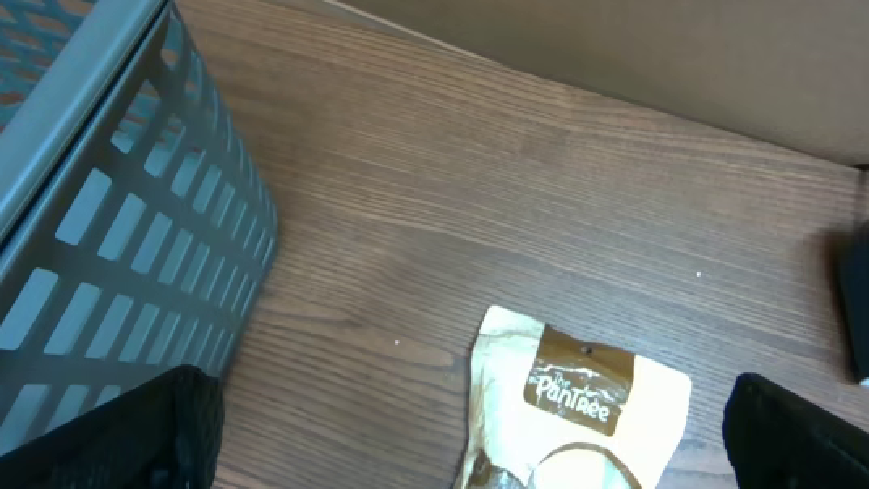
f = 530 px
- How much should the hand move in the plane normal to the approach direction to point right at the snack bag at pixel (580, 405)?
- It's 7.7 centimetres right and 20.3 centimetres down.
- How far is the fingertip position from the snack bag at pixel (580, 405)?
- About 29.0 centimetres straight-line.
